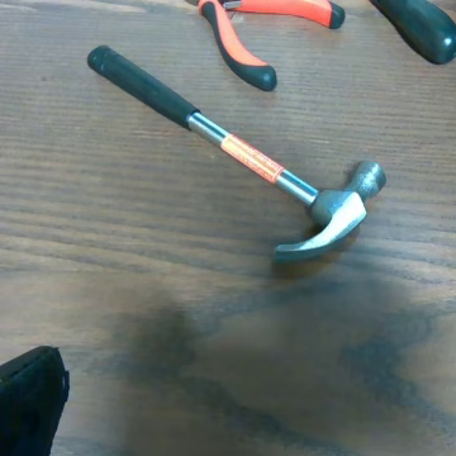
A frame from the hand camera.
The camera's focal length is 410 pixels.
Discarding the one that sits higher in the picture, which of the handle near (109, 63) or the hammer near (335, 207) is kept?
the hammer

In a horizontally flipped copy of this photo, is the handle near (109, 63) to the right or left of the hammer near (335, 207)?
right

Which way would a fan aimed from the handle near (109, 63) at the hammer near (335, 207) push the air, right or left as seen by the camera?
right

